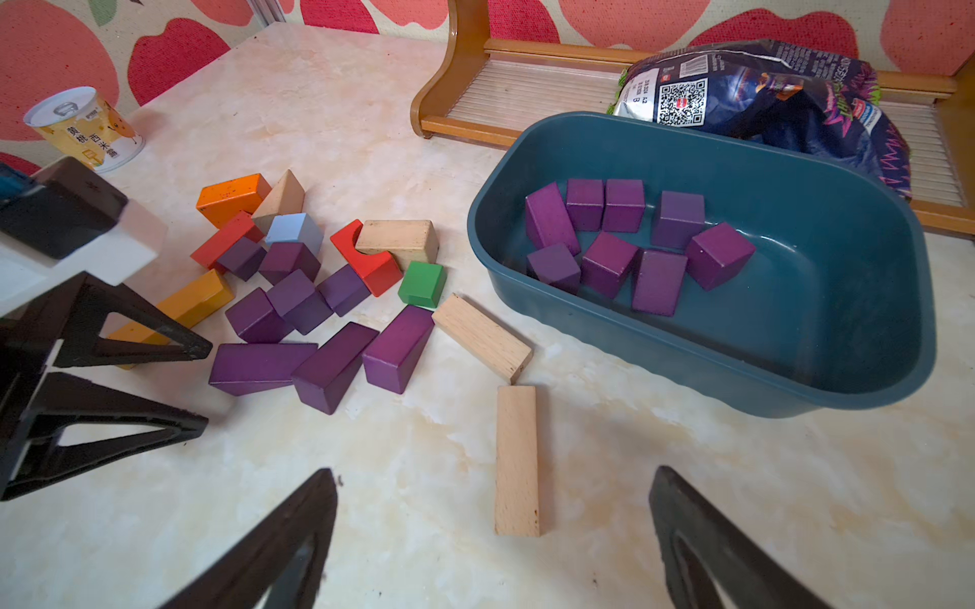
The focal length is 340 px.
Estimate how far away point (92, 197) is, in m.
0.142
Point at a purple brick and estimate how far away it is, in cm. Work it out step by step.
Pixel: (391, 358)
Edge pixels: (377, 385), (414, 306)
Size in pixels = √((414 - 377)² + (385 - 306)²) = 87 px
Physical size ≈ 6.3 cm
Depth = focal length · physical size / size in pixels = 340 · 6.3 / 87 = 24.6 cm
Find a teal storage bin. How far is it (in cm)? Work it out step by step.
Pixel: (814, 333)
Edge pixels: (679, 382), (736, 140)
Size in pixels = √((736 - 679)² + (382 - 140)²) = 249 px
Physical size ≈ 16.3 cm
Depth = focal length · physical size / size in pixels = 340 · 16.3 / 249 = 22.3 cm
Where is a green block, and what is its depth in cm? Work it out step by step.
Pixel: (424, 277)
Edge pixels: (415, 305), (428, 263)
Size in pixels = √((428 - 415)² + (305 - 263)²) = 44 px
Physical size ≈ 3.4 cm
Depth = focal length · physical size / size in pixels = 340 · 3.4 / 44 = 26.3 cm
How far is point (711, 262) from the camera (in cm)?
23.6
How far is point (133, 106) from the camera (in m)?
0.548
